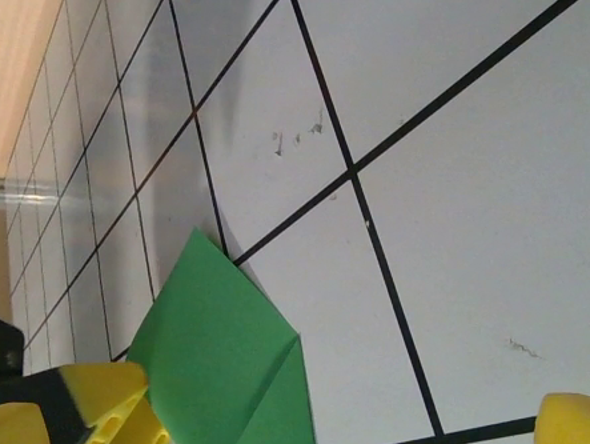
How far back is the spot at (179,90) relative to the spot at (540,388), as seen by the camera? Answer in a sentence. Depth difference is 18.4 cm.
Is the spot at (429,375) further back in the scene than the spot at (160,278)? True or false? false
What's nearer the camera in this picture, the spot at (581,360) or the spot at (501,103)? Answer in a sentence. That's the spot at (581,360).
